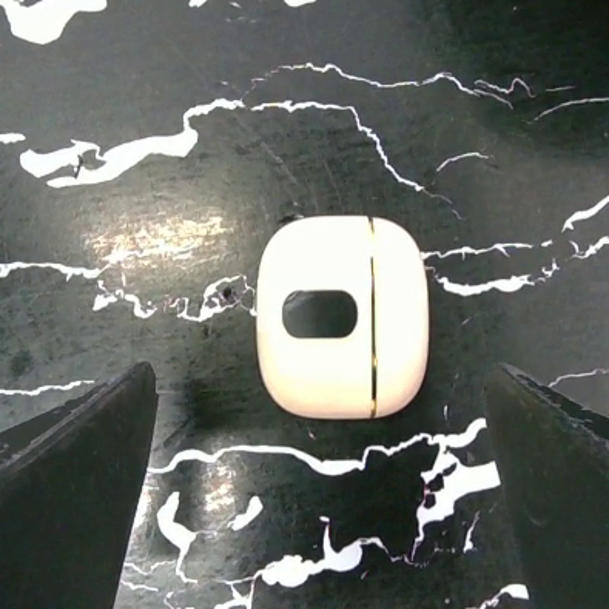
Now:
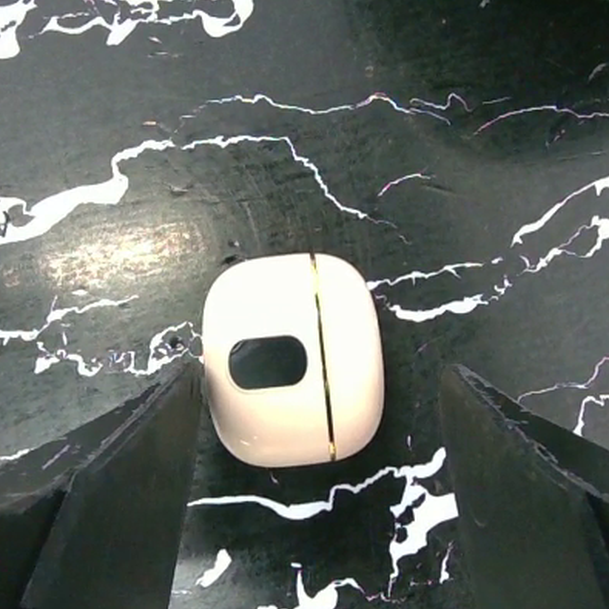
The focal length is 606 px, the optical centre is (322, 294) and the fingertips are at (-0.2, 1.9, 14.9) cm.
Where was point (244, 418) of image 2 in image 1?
[291, 367]
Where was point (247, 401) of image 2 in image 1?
[296, 350]
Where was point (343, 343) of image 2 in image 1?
[392, 306]
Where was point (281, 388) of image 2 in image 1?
[330, 339]
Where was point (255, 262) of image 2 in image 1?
[314, 220]
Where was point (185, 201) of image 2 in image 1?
[250, 159]
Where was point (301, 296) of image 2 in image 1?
[357, 255]
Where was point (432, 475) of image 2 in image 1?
[465, 446]
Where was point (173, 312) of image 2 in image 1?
[229, 264]
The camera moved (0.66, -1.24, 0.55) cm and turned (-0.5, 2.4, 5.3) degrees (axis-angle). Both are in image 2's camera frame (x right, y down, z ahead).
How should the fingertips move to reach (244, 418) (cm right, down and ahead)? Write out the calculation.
In image 1: (291, 367)
Lens distortion: small
Corrected for the turn = (291, 367) rotated by (0.5, -2.4, -5.3) degrees = (272, 366)
Shift in y = 366 - 418 = -52 px
Pixels from centre = 366 - 294 = 72 px
Depth = (focal length * move down - pixels from centre * move ahead) / shift = (606 * (-1.24) - 72 * 0.55) / (-52) = (-751.44 - 39.6) / (-52) = -791.04 / (-52) = 15.2 cm
Right of the camera = (x - centre x) * depth / focal length = (244 - 322) * 15.2 / 606 = -2.0 cm
Down from the camera = (y - centre y) * depth / focal length = (418 - 294) * 15.2 / 606 = 3.1 cm
From the fingertips = (right, down, depth) - fingertips = (-2.0, 3.1, 15.2) - (-0.2, 1.9, 14.9) = (-1.8, 1.2, 0.3) cm
Is that point where the fingertips would close? yes
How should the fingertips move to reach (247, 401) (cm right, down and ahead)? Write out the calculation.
In image 1: (296, 350)
Lens distortion: small
Corrected for the turn = (296, 350) rotated by (0.5, -2.4, -5.3) degrees = (276, 348)
Shift in y = 348 - 401 = -53 px
Pixels from centre = 348 - 294 = 54 px
Depth = (focal length * move down - pixels from centre * move ahead) / shift = (606 * (-1.24) - 54 * 0.55) / (-53) = (-751.44 - 29.7) / (-53) = -781.14 / (-53) = 14.7 cm
Right of the camera = (x - centre x) * depth / focal length = (247 - 322) * 14.7 / 606 = -1.8 cm
Down from the camera = (y - centre y) * depth / focal length = (401 - 294) * 14.7 / 606 = 2.6 cm
From the fingertips = (right, down, depth) - fingertips = (-1.8, 2.6, 14.7) - (-0.2, 1.9, 14.9) = (-1.6, 0.7, -0.2) cm
Is that point where the fingertips would close? yes
